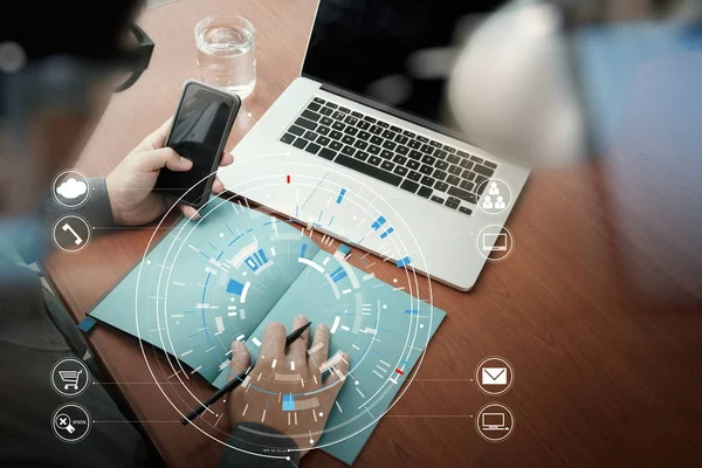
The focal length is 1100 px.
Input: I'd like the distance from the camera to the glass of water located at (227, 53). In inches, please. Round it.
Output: That's 58 in.
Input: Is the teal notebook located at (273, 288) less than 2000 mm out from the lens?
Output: yes
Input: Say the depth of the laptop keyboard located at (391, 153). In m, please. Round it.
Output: Approximately 1.38 m.
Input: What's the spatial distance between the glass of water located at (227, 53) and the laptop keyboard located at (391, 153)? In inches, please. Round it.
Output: My estimate is 11 in.
